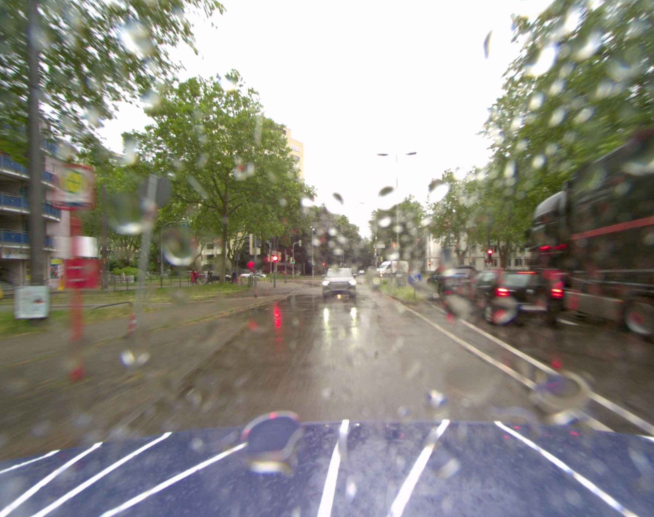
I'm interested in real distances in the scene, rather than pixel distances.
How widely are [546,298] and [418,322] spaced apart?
127 inches

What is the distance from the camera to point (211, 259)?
73.2 metres

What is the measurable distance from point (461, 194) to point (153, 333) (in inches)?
2033

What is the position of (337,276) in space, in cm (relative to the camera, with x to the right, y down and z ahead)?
(65, 100, 1562)

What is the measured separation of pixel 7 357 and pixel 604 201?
13.1 m

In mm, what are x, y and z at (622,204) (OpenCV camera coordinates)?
(6166, -1127, 5811)

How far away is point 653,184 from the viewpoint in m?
5.09

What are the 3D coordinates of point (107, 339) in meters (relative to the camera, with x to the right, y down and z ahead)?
(-5.38, 2.02, 7.62)

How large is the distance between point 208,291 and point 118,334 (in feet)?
46.3

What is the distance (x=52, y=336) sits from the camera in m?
8.27

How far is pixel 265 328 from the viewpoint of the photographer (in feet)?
28.3

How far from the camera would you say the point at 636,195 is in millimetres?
5497

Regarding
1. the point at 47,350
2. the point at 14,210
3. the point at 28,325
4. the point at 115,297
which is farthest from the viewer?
the point at 14,210

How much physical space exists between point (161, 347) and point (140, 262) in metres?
3.05

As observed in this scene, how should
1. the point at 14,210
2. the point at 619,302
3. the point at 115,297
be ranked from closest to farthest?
the point at 619,302, the point at 115,297, the point at 14,210

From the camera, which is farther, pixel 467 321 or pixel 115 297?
pixel 115 297

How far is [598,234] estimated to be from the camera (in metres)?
6.61

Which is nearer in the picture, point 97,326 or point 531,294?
point 531,294

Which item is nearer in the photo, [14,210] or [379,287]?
[379,287]

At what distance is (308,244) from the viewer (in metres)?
66.3

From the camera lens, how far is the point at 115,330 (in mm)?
8779

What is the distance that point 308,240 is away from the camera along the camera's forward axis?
64.7 m

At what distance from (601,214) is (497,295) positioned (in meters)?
2.92
